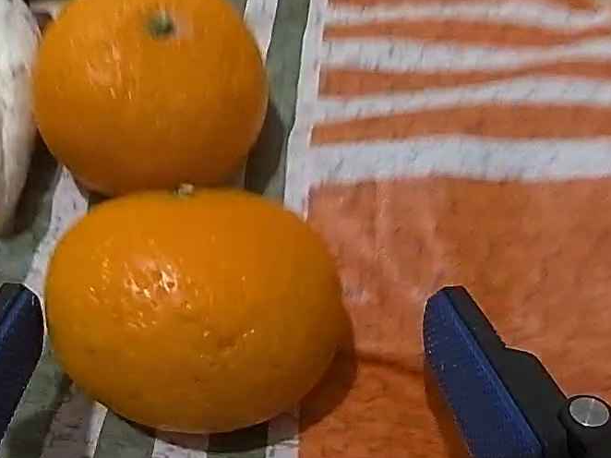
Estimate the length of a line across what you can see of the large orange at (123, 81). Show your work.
Actual span: about 5.5 cm
Edge pixels: (34, 91), (264, 67)
Span in the image = sqrt((264 - 34)^2 + (91 - 67)^2) = 231 px
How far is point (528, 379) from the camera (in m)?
0.075
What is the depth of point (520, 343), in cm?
11.0
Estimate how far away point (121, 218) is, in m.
0.101
